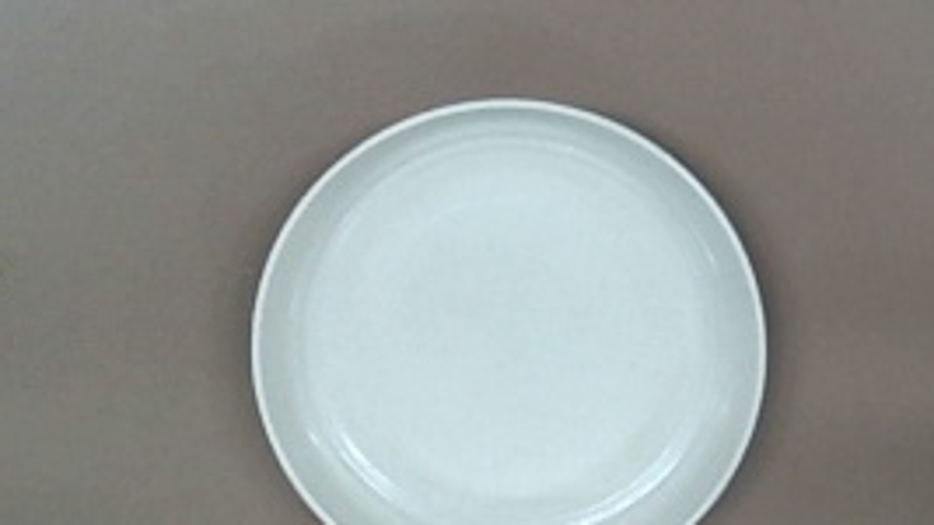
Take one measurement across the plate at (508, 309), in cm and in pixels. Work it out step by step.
Physical size ≈ 19.8 cm
Edges: (253, 350), (764, 350)
Apparent size = 764 − 253 = 511 px
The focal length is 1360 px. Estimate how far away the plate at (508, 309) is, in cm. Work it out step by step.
Distance from the camera = focal length × physical size / apparent size = 1360 × 19.8 / 511 = 52.7 cm
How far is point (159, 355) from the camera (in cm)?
55.1
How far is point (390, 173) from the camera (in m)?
0.52
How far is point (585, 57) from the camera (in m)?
0.53
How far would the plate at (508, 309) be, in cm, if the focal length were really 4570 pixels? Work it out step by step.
Distance from the camera = focal length × physical size / apparent size = 4570 × 19.8 / 511 = 177.1 cm
